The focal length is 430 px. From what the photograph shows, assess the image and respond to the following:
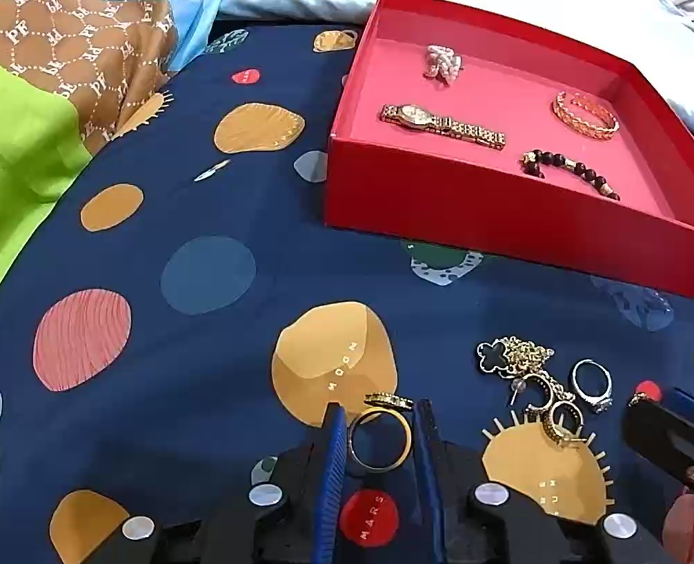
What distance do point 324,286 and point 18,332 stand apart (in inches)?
5.53

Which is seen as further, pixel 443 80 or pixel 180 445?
pixel 443 80

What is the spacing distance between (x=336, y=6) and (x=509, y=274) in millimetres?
278

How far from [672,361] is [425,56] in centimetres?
28.6

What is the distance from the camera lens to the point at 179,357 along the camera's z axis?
5.80 inches

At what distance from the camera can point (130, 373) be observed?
0.14 m

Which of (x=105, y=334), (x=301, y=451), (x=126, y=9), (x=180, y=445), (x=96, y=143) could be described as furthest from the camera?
(x=126, y=9)

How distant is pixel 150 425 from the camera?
13.1cm

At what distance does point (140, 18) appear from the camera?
25.0 centimetres

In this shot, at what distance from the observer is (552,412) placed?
146 millimetres

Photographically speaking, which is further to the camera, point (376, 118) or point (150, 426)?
point (376, 118)

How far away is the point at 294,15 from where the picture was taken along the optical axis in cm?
31.8

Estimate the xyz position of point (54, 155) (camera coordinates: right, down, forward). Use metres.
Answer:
(-0.169, -0.074, 0.194)

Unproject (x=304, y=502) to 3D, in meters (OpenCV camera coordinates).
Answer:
(-0.009, 0.043, 0.075)

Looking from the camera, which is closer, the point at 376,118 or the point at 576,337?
the point at 576,337

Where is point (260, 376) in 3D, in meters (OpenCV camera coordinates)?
(-0.031, 0.033, 0.147)

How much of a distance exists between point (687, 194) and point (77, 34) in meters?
0.44

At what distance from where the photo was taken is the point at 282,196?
0.20 meters

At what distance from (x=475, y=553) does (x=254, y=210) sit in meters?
0.17

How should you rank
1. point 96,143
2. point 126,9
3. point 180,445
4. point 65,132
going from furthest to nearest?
point 126,9
point 96,143
point 65,132
point 180,445

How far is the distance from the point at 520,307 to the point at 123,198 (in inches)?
7.85

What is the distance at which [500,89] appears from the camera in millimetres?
294

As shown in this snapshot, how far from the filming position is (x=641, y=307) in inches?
6.69
